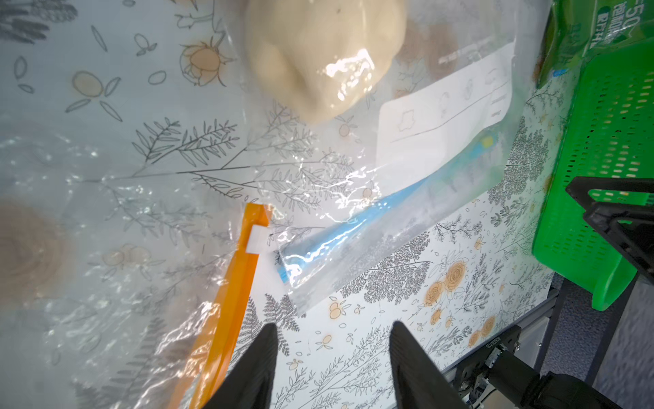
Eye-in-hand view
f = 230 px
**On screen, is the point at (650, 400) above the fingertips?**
No.

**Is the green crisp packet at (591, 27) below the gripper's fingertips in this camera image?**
No.

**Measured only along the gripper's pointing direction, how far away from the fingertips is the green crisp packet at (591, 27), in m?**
0.204 metres.

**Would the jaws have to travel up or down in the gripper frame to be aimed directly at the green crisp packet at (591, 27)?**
Up.

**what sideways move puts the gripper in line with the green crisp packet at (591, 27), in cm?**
25.0 centimetres right.

